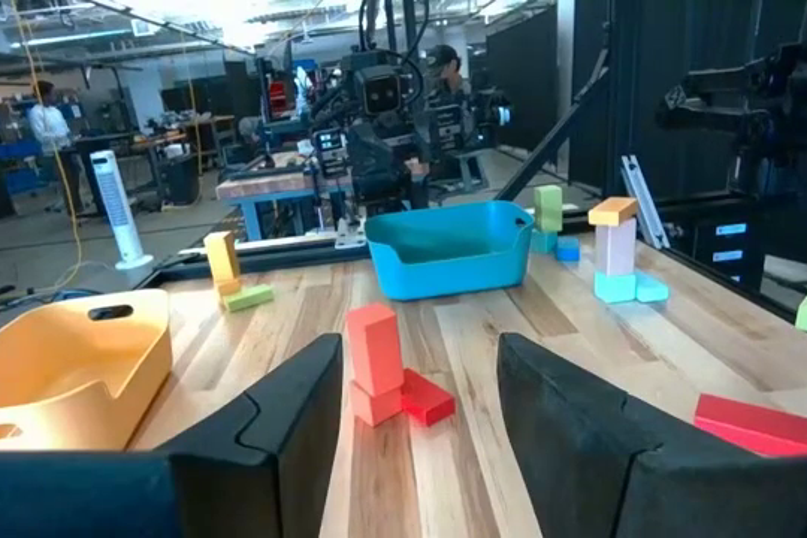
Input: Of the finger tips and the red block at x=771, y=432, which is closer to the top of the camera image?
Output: The finger tips
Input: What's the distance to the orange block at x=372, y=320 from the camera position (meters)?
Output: Around 0.350 m
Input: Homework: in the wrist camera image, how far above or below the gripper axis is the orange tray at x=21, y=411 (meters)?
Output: Down 0.137 m
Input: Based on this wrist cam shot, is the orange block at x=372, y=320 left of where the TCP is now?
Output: Yes
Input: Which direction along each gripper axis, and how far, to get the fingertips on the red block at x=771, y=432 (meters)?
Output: Right 0.235 m, down 0.142 m and forward 0.153 m
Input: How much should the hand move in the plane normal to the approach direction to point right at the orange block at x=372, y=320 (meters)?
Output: Left 0.017 m and down 0.096 m
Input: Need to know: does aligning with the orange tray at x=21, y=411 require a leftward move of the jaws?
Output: Yes
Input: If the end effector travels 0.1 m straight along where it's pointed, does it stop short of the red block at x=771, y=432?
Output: Yes
